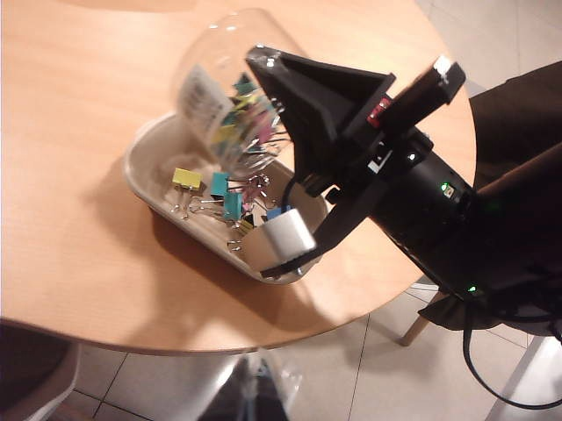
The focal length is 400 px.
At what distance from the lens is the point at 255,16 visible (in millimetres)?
250

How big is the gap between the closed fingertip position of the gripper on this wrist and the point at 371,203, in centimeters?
14.6

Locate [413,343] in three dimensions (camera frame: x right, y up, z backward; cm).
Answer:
(37.8, -40.0, -121.3)

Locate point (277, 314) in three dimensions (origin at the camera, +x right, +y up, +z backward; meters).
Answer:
(-0.010, -0.094, -0.363)

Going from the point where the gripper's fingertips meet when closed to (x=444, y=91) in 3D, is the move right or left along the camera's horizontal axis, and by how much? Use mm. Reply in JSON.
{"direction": "right", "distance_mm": 78}

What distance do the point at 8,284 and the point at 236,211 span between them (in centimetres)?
18.7

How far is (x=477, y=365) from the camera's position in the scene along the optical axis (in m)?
1.248

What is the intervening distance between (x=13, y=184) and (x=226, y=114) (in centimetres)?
21.8

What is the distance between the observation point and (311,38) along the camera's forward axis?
0.562 m

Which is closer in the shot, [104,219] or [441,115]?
[104,219]

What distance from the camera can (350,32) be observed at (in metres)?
0.599

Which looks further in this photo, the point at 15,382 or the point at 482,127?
the point at 482,127

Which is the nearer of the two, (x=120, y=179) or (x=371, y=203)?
(x=371, y=203)

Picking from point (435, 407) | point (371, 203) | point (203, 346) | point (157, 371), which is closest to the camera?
point (371, 203)

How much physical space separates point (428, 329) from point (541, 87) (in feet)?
2.584

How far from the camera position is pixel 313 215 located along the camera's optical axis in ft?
1.255

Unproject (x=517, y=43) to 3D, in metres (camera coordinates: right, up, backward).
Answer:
(1.310, 0.964, -2.286)

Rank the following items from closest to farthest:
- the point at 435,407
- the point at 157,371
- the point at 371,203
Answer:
1. the point at 371,203
2. the point at 157,371
3. the point at 435,407

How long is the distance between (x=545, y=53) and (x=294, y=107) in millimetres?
2732

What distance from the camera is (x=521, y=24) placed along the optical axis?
2415 millimetres

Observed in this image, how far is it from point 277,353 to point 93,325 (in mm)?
831

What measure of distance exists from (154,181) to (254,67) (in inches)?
7.29

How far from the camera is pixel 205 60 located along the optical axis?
24.3 centimetres

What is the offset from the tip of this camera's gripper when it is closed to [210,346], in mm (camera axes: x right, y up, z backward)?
(-56, -74, -238)

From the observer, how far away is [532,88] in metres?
0.754

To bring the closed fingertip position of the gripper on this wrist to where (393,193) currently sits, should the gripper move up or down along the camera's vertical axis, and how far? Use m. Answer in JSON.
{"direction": "up", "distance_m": 0.049}

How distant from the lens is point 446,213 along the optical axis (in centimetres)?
23.5
